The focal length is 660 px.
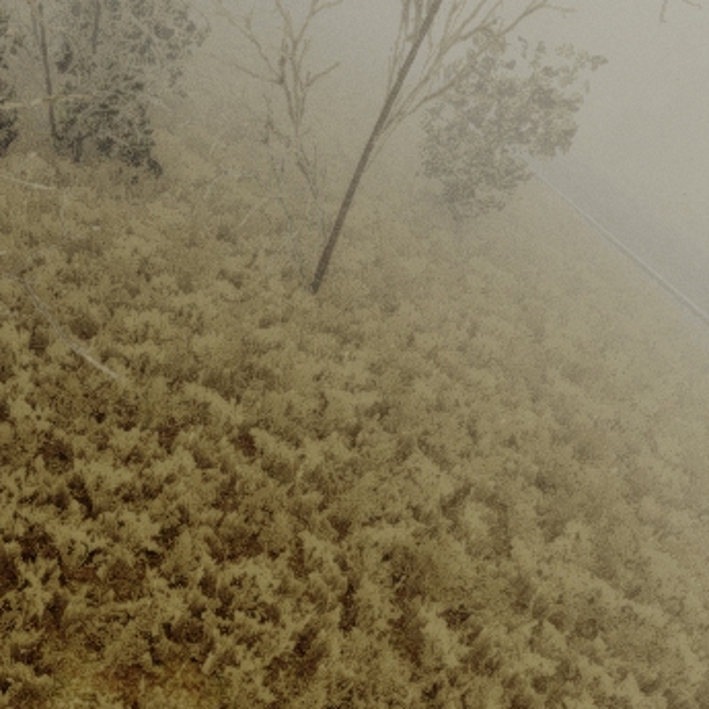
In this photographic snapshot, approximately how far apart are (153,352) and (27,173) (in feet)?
17.5

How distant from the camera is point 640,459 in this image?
36.2 ft

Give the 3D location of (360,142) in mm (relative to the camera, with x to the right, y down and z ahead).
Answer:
(73, -6620, 22215)

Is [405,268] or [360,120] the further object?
[360,120]

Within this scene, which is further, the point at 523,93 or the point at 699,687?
the point at 523,93

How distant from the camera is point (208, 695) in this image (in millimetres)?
5139

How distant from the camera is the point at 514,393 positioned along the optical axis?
11767 millimetres

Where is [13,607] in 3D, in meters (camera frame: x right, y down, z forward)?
(-2.73, 2.01, 4.81)

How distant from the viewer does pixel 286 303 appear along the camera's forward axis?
37.1 feet

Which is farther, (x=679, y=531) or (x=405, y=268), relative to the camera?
(x=405, y=268)

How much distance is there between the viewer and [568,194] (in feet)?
97.0

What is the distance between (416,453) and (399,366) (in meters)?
2.18

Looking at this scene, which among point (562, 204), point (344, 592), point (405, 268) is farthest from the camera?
point (562, 204)

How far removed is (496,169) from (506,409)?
9448 millimetres

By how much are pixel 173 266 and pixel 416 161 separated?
1516cm

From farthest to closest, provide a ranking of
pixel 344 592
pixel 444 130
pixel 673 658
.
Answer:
1. pixel 444 130
2. pixel 673 658
3. pixel 344 592

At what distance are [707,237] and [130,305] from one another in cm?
3226

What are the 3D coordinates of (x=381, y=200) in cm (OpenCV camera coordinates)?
(60, -388, 1786)

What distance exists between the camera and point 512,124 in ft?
58.1

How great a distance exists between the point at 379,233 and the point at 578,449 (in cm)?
722

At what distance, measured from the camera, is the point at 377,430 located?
916 cm

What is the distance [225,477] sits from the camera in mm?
7141

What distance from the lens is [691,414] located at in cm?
1346
